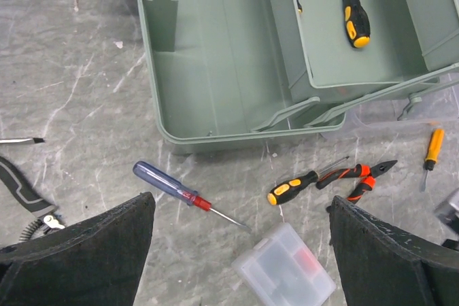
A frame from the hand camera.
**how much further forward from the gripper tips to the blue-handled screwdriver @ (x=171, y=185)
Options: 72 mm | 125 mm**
125 mm

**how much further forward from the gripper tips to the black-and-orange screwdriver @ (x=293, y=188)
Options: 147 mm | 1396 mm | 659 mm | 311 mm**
147 mm

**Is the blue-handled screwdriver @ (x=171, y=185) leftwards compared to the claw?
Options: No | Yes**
Yes

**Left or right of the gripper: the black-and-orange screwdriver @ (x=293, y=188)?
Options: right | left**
right

